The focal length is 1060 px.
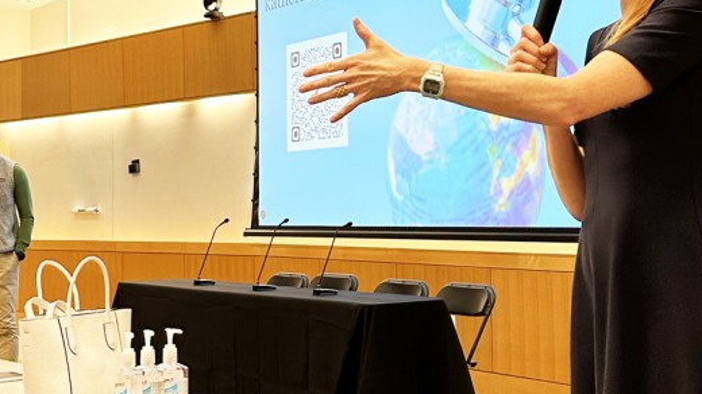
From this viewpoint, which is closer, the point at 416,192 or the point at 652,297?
the point at 652,297

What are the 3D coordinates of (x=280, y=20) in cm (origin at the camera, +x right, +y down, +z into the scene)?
(-51, -127, 759)

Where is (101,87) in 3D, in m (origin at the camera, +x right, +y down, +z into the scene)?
(-2.25, -0.99, 9.46)

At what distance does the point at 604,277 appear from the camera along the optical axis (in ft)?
4.72

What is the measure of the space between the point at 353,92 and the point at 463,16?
487 centimetres

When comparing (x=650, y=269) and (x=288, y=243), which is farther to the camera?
(x=288, y=243)

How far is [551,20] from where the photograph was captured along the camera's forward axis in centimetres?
168

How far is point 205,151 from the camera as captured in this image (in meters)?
8.73

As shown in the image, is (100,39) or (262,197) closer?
(262,197)

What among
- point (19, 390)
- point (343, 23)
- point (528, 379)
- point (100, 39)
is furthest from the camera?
point (100, 39)

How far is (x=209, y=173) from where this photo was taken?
28.5 ft

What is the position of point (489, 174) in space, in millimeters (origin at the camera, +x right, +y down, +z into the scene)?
(780, -127, 6018)

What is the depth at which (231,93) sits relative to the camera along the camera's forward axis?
823cm

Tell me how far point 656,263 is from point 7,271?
18.4 ft

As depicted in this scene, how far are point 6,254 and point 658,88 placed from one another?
5651 millimetres

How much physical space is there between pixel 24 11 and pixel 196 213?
178 inches

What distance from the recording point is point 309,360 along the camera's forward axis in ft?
14.2

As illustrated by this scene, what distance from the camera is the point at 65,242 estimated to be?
975cm

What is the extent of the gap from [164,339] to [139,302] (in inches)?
10.2

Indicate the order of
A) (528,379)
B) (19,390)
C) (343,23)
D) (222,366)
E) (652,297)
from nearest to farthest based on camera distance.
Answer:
(652,297)
(19,390)
(222,366)
(528,379)
(343,23)

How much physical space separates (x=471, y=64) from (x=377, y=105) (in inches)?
36.8

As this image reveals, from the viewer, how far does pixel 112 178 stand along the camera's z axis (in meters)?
9.65

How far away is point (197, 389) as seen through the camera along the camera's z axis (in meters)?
5.04
